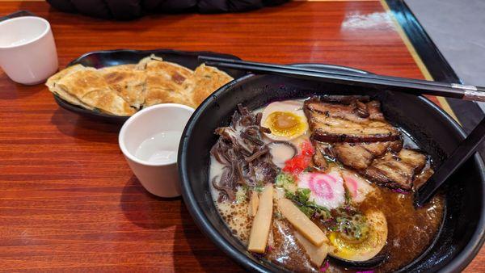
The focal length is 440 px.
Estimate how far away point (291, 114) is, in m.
0.40
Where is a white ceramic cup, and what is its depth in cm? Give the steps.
Position in the image: (146, 131)
Endpoints: (153, 194), (156, 105)
Size in pixels = √((156 − 153)² + (194 − 105)²) = 89 px
Real size ≈ 7.6 cm
Distance = focal length × real size ÷ size in pixels = 440 × 7.6 ÷ 89 = 37.6 cm
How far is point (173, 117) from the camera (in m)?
0.40
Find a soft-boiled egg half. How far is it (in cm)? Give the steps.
Position in the image: (284, 119)
Endpoints: (261, 119), (307, 122)
Size in pixels = √((307 − 261)² + (122 − 119)²) = 46 px
Real size ≈ 4.2 cm
Distance = focal length × real size ÷ size in pixels = 440 × 4.2 ÷ 46 = 40.2 cm
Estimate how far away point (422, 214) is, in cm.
33.6
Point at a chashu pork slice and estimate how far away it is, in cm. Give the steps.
Position in the image: (348, 122)
Endpoints: (306, 115), (398, 131)
Size in pixels = √((398 − 306)² + (131 − 115)²) = 93 px
Real size ≈ 8.3 cm
Distance = focal length × real size ÷ size in pixels = 440 × 8.3 ÷ 93 = 39.3 cm
